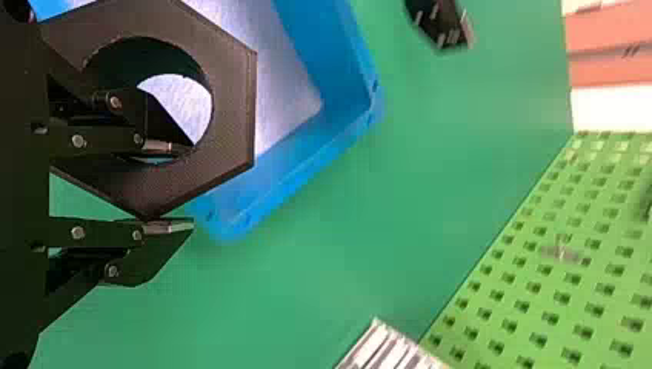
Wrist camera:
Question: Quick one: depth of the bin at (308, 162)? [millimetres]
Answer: 331 mm

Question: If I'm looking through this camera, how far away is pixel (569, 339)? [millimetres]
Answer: 551 mm

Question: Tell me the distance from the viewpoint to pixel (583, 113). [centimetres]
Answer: 114.9 cm

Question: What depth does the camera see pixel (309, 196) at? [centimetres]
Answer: 46.2 cm

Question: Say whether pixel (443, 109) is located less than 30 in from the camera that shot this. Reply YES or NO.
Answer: YES

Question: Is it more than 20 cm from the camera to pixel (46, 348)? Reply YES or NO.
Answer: YES

